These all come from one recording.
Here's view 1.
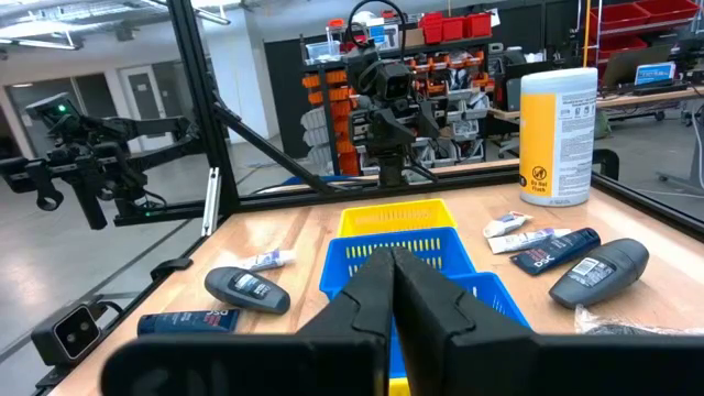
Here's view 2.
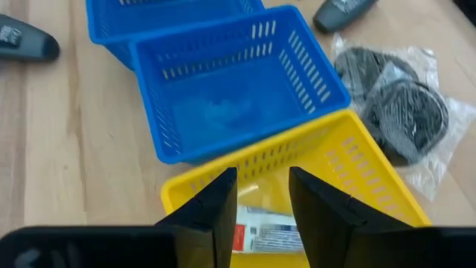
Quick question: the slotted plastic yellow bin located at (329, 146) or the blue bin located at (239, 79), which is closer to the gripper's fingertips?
The slotted plastic yellow bin
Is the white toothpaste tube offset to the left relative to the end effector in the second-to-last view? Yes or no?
No
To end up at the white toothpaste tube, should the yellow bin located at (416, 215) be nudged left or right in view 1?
Right
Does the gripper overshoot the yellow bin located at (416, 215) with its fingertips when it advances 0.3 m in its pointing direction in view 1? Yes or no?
No
